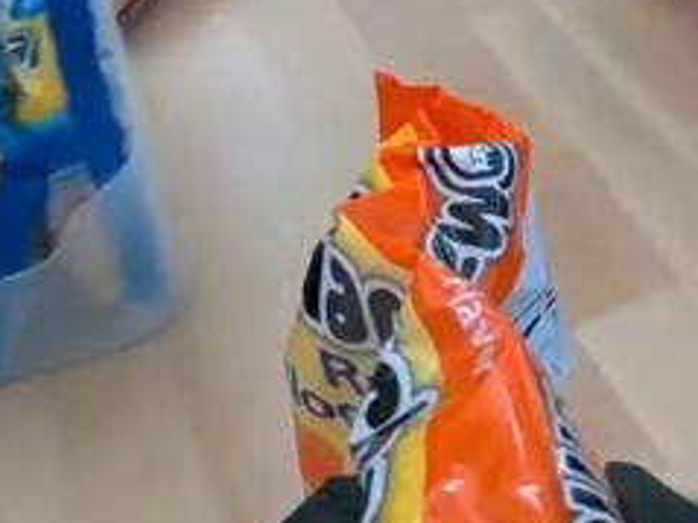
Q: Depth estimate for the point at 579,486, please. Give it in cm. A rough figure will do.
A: Approximately 8 cm.
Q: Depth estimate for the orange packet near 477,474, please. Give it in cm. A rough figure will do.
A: Approximately 8 cm.
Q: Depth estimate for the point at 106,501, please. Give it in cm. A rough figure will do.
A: Approximately 33 cm.
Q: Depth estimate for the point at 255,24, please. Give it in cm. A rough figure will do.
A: Approximately 49 cm.
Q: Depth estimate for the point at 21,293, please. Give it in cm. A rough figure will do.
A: Approximately 34 cm.
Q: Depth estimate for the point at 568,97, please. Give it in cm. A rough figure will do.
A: Approximately 42 cm.
